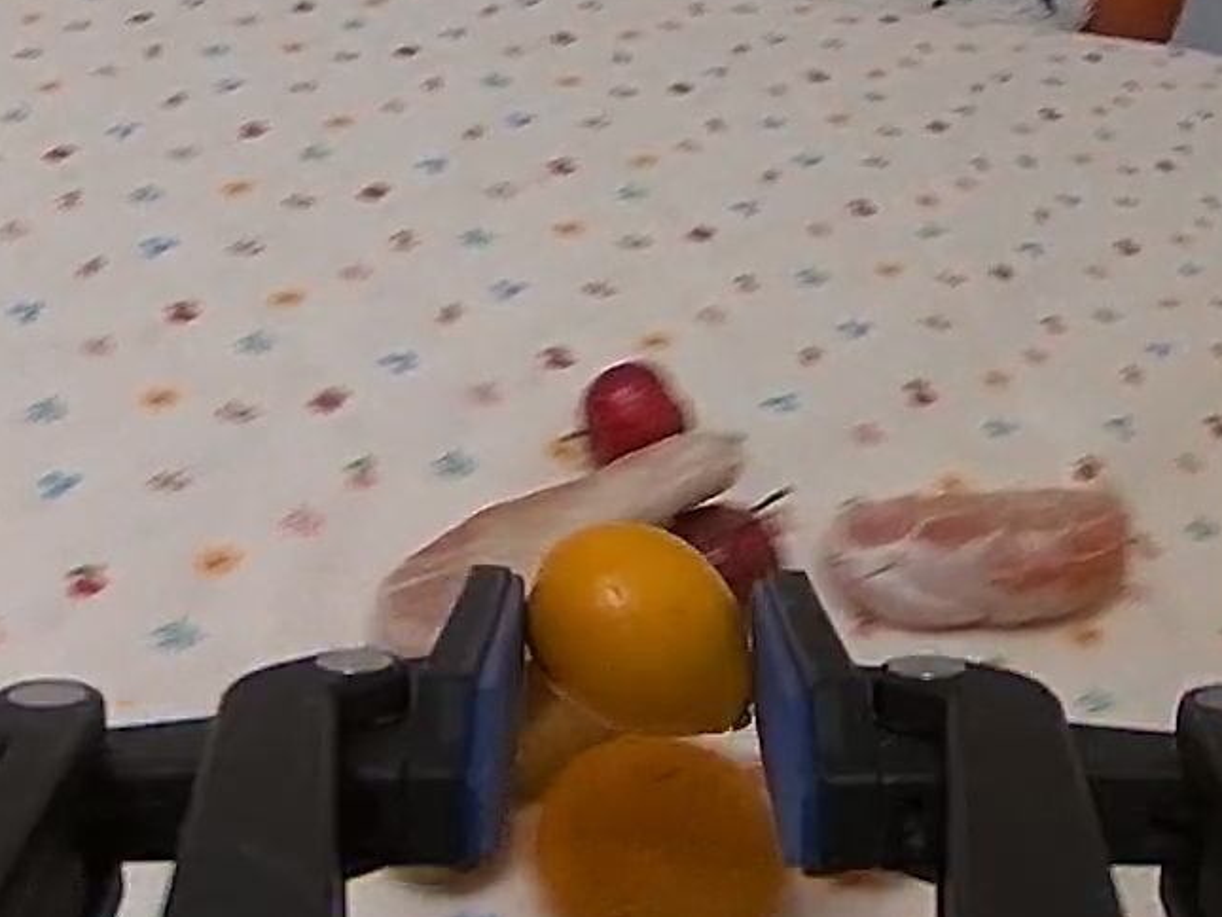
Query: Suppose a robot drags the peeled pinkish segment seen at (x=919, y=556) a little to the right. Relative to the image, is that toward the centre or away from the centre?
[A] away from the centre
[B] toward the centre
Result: A
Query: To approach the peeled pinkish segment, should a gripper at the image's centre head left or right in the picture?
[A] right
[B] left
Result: A
